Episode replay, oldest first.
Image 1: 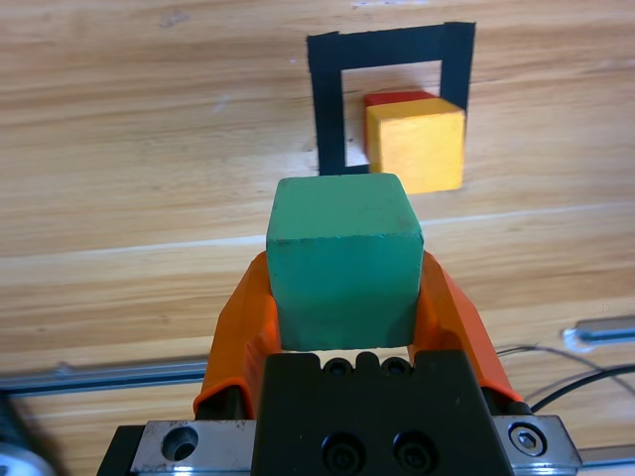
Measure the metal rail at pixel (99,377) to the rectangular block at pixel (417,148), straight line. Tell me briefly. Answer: I'd say 12.6 inches.
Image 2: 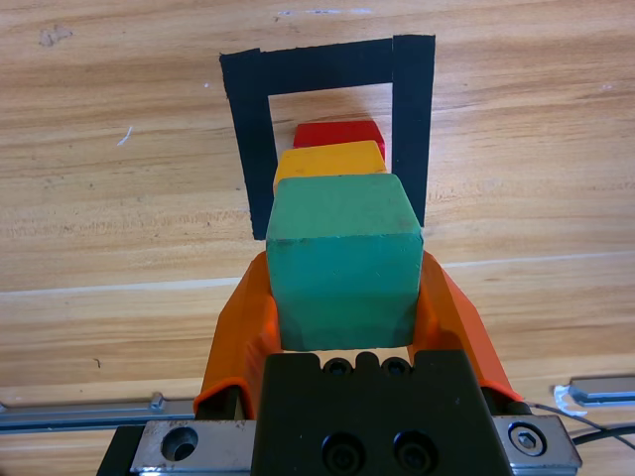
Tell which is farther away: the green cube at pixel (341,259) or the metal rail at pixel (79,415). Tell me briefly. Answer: It would be the metal rail.
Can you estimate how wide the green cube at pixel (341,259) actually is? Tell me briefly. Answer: Best guess: 1.6 inches.
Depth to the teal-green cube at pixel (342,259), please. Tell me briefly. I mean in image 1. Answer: Looks like 4.2 inches.
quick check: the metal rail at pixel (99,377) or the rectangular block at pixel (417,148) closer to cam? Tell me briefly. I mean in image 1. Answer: It looks like the rectangular block is nearer.
